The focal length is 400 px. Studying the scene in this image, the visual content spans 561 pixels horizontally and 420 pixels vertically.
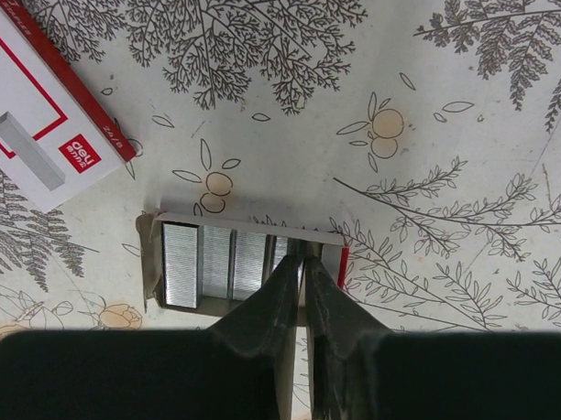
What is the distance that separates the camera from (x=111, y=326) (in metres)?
0.177

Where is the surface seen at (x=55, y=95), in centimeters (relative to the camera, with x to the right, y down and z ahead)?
(-6.7, -3.4, 12.2)

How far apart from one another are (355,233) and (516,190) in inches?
2.25

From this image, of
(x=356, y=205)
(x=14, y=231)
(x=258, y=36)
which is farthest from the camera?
(x=14, y=231)

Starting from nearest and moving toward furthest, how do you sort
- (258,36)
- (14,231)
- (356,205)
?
(258,36) → (356,205) → (14,231)

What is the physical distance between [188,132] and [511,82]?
4.05 inches

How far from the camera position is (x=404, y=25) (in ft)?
0.371

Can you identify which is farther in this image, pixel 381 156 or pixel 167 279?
pixel 167 279

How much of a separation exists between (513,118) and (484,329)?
8.7 centimetres

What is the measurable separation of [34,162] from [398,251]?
0.128m

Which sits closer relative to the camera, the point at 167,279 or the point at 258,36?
the point at 258,36

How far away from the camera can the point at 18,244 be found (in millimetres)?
162

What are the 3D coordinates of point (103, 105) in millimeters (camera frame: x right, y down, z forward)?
(-58, -34, 134)

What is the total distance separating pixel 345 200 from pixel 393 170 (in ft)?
0.064

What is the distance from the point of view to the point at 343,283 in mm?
150

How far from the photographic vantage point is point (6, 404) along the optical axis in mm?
31

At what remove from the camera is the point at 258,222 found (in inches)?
5.78

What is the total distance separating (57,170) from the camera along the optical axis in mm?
133

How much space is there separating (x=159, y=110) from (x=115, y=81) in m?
0.016

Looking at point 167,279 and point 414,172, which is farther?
point 167,279

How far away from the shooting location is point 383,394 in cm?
3.2

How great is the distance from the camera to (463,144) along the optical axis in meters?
0.126

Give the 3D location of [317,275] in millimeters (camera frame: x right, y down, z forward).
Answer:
(11, 20, 118)
